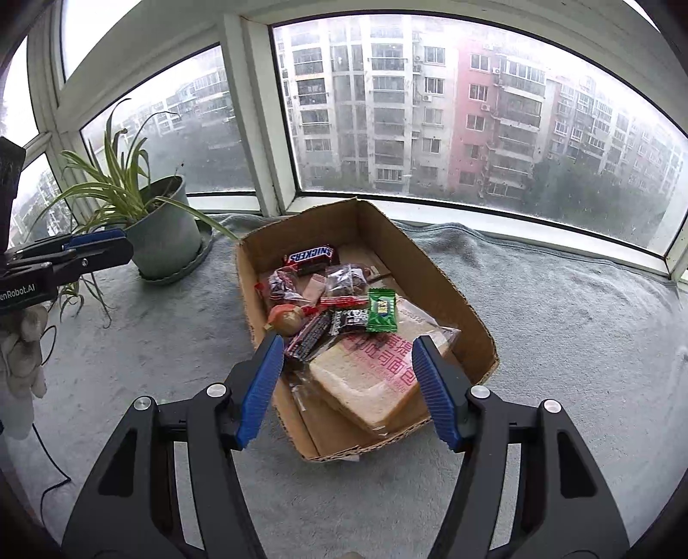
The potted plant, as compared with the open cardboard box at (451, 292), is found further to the left in the image.
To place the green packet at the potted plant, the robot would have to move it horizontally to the left in the image.
